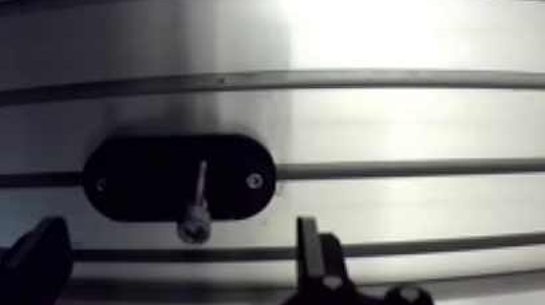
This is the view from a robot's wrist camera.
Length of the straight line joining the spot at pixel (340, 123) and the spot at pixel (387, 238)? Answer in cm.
roughly 7.5 cm
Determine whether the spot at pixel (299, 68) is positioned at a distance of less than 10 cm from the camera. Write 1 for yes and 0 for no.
0
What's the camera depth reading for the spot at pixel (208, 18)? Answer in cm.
roughly 24.5 cm
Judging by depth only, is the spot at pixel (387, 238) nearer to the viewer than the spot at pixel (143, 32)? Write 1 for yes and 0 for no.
0
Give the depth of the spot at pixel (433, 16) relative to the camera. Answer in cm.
roughly 24.5 cm
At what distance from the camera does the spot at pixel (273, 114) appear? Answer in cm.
roughly 26.3 cm
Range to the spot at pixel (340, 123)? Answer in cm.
roughly 26.4 cm
